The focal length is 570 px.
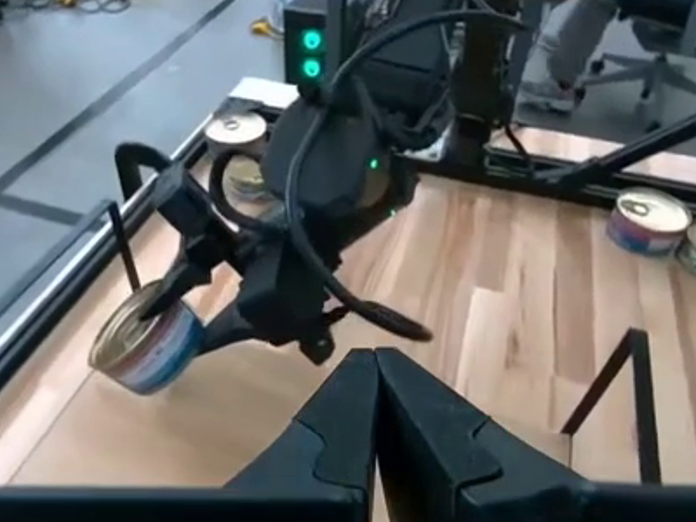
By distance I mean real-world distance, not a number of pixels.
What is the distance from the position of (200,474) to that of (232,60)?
3087mm

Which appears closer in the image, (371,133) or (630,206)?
(371,133)

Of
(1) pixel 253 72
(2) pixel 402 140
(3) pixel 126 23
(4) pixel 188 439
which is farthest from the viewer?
(3) pixel 126 23

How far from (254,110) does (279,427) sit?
1.861ft

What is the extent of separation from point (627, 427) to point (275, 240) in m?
0.377

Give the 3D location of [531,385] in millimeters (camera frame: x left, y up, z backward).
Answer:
(-179, -122, -554)

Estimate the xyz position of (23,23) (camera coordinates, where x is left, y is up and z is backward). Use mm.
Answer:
(2026, 1483, -3453)

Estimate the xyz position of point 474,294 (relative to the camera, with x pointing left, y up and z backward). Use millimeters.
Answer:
(-142, -39, -643)

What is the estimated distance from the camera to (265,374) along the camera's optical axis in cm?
54.5

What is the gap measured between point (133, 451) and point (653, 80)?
3085mm

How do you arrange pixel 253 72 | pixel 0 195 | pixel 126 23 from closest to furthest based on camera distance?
pixel 0 195 < pixel 253 72 < pixel 126 23

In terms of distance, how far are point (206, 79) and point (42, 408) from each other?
2789 mm

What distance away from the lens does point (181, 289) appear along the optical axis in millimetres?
395

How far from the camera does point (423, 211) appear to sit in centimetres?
75.3

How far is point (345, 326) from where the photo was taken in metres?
0.599

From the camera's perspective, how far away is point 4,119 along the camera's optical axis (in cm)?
263.8

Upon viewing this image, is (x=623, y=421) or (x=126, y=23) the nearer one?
(x=623, y=421)

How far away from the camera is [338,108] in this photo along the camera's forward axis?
32.8cm

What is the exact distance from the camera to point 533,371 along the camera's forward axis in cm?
56.7

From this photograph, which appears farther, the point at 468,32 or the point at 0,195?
the point at 0,195

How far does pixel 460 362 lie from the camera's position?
570mm

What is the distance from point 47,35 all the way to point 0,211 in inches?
67.68

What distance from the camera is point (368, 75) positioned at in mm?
394
